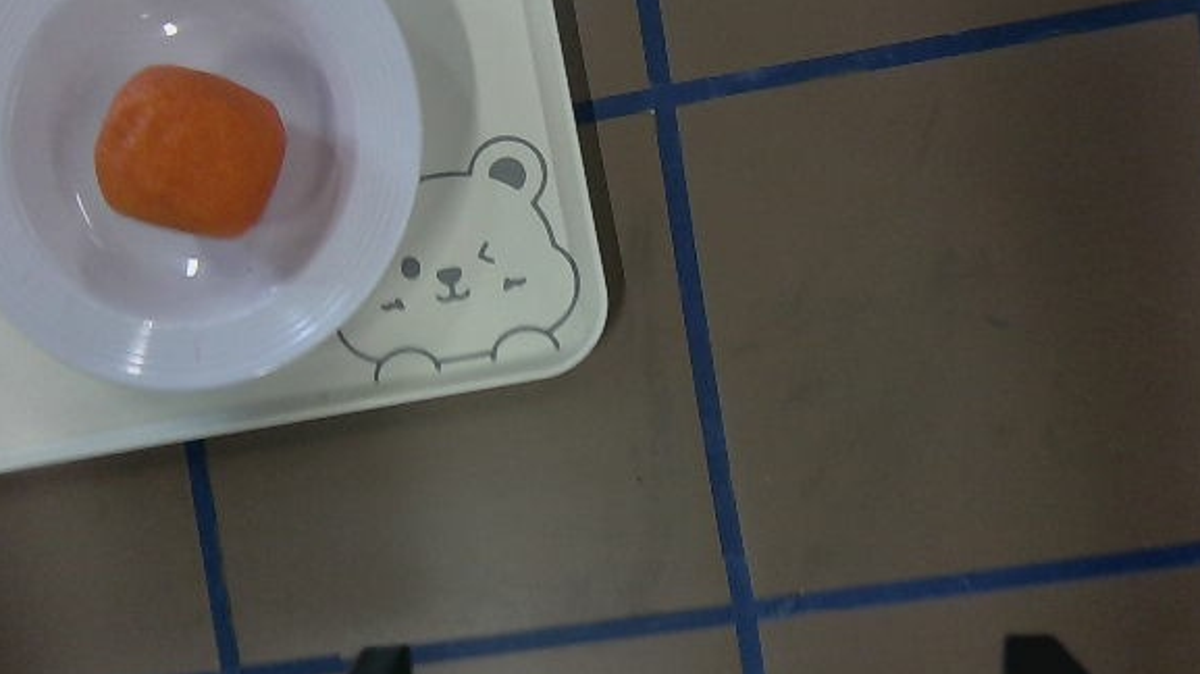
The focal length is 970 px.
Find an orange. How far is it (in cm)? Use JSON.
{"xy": [190, 148], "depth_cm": 40.3}
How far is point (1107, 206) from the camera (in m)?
0.42
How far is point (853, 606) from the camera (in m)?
0.43
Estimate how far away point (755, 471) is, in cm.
43.6
